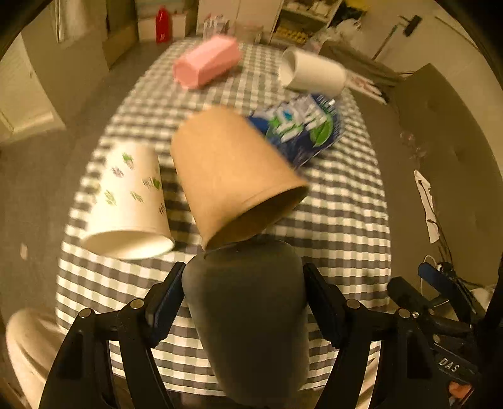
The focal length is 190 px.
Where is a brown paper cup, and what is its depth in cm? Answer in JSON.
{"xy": [233, 176], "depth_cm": 10.6}
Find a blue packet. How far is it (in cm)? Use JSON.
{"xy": [302, 126], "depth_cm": 14.5}
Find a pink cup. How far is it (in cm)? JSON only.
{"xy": [207, 63], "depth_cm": 18.9}
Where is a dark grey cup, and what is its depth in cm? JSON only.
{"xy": [248, 318], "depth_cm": 8.0}
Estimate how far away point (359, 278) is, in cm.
17.9
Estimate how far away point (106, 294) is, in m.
0.132
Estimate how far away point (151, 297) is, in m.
0.078
